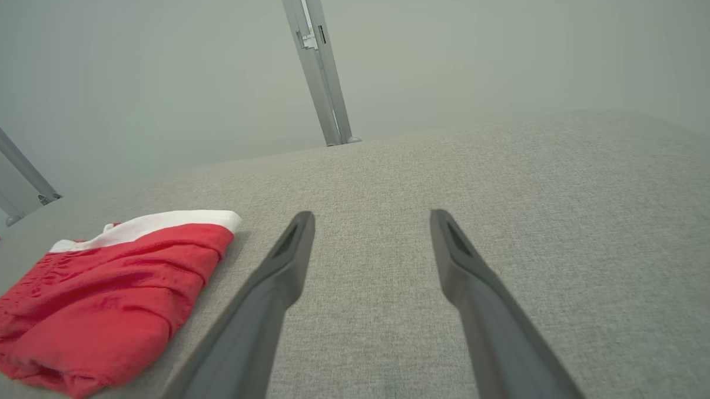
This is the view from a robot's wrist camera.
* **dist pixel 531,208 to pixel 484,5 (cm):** 47.5
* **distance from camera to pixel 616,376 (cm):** 13.5
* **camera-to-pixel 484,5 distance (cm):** 52.0
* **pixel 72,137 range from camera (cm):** 75.7
